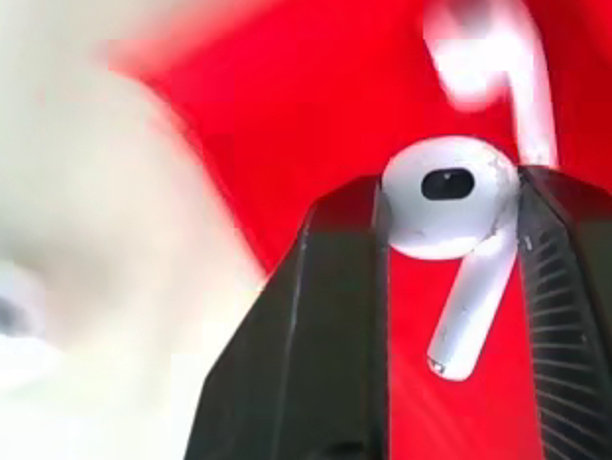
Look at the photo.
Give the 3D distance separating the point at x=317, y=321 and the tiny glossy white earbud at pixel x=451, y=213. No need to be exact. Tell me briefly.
Looks like 0.03 m.
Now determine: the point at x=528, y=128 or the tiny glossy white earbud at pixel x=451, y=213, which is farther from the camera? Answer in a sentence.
The point at x=528, y=128 is the farther one.
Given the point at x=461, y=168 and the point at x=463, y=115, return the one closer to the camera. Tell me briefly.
The point at x=461, y=168.
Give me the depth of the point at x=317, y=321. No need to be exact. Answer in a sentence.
Its depth is about 0.07 m.
